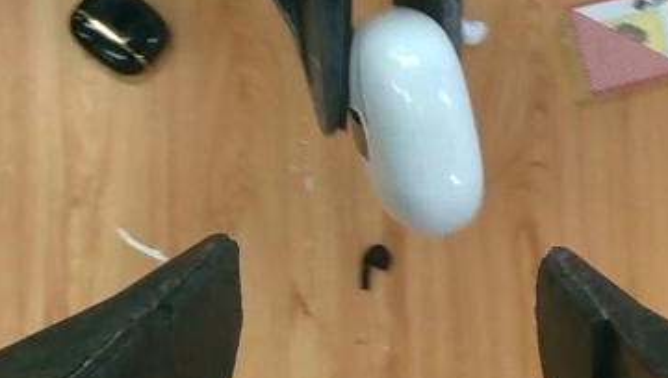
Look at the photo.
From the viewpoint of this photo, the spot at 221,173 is 50.1 centimeters away.
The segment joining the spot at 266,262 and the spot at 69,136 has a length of 13.8 centimeters.
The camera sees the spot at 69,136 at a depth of 48.5 centimeters.
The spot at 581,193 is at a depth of 54.6 centimeters.
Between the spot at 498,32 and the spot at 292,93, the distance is 15.1 centimeters.
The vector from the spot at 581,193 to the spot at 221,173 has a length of 24.7 centimeters.
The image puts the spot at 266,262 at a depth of 50.2 centimeters.
